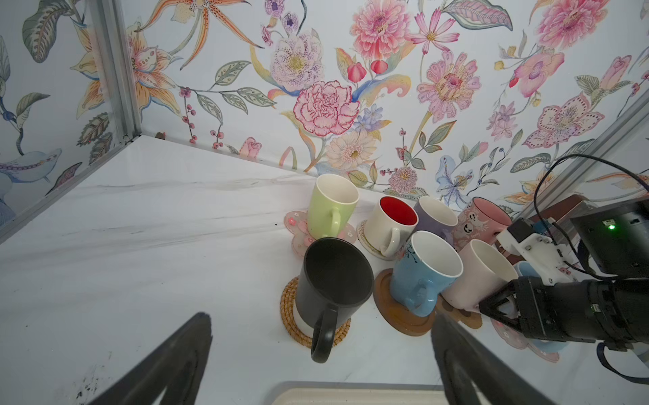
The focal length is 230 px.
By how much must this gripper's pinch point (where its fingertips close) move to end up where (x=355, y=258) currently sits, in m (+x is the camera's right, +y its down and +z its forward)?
(0.045, 0.026, 0.208)

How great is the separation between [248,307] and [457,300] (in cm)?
34.6

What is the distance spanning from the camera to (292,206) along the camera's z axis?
49.8cm

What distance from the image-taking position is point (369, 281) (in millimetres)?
275

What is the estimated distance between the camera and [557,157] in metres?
0.67

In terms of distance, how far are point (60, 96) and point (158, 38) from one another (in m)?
0.20

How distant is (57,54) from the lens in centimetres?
36.7

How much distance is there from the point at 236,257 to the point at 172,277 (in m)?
0.09

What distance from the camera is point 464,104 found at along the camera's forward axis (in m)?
0.58

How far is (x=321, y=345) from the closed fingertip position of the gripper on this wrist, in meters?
0.16

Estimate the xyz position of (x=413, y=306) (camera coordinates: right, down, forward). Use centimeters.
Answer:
(13.4, 14.9, 33.2)

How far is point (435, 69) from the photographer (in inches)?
20.93

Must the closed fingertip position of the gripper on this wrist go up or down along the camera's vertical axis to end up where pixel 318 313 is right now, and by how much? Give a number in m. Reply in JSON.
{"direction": "down", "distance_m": 0.070}

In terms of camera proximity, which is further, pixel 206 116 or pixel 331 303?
pixel 206 116

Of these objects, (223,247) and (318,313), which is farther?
(223,247)

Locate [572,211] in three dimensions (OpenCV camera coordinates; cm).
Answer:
(54.8, 2.9, 49.6)

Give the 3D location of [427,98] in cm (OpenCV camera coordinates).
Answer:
(26.4, -23.1, 56.9)

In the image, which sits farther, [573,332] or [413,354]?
[413,354]

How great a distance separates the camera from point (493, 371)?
0.208 feet

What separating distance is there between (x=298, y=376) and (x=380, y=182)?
531 millimetres

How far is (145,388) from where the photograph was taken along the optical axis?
0.06 m

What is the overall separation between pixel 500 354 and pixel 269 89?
657 mm

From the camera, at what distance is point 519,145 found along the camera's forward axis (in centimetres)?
65.2

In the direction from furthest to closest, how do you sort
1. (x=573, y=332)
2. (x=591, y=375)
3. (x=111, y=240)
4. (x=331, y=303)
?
(x=591, y=375)
(x=111, y=240)
(x=573, y=332)
(x=331, y=303)

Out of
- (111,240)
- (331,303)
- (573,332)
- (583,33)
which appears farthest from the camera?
(583,33)

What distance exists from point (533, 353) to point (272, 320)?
0.46m

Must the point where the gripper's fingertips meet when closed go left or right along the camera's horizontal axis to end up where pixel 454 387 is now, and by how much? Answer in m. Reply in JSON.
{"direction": "right", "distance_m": 0.048}
